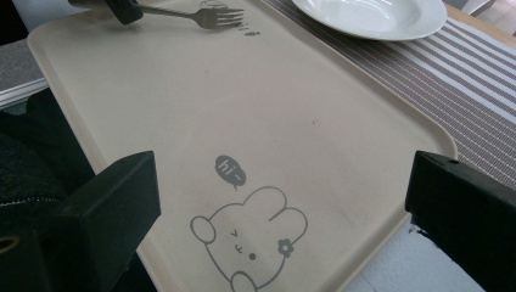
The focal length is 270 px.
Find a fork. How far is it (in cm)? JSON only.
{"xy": [207, 15], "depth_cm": 31.4}
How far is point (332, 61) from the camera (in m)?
0.301
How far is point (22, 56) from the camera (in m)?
1.241
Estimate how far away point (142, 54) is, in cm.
28.8
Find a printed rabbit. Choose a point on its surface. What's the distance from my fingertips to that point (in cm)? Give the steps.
Where the fingertips would meet: at (278, 161), depth ≈ 11.2 cm
Printed rabbit: at (246, 242), depth ≈ 18.5 cm
Ahead = object depth - fingertip depth = 18.5 - 11.2 = 7.3 cm
Right of the fingertips ≈ -1.7 cm
Down from the fingertips ≈ 6.1 cm
Total distance = √(ahead² + right² + down²) = √(7.3² + (-1.7)² + 6.1²) = 9.7 cm
